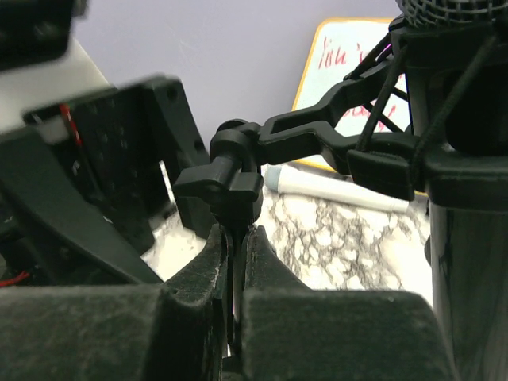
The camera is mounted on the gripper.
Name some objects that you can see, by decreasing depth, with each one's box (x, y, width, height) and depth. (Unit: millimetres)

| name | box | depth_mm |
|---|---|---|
| small whiteboard | [293, 19, 117, 152] | 570 |
| white marker | [264, 166, 145, 47] | 514 |

